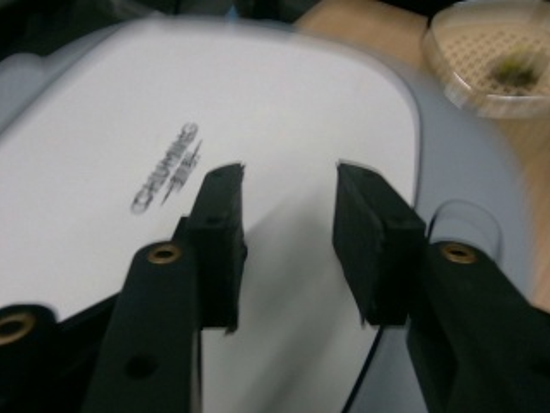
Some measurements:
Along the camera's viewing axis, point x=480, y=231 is 0.112 meters out.
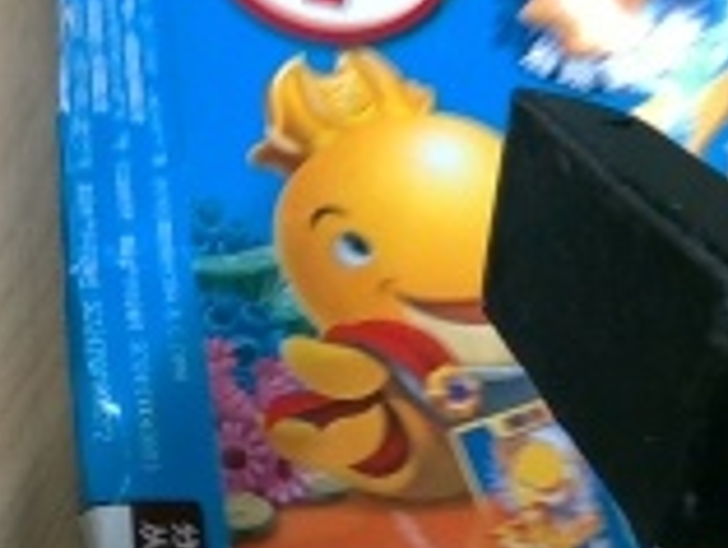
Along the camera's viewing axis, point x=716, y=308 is 0.082 meters out.
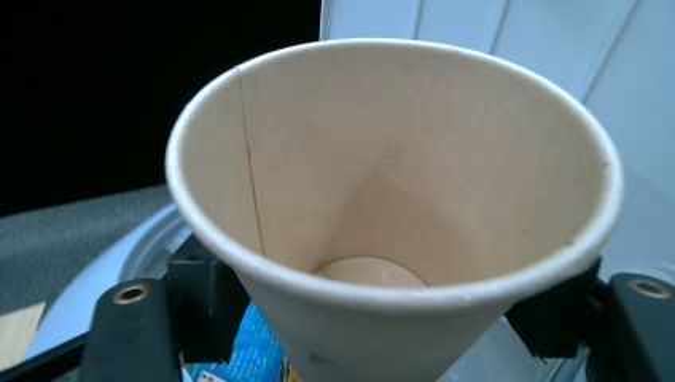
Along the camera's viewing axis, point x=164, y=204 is 1.469 meters out.
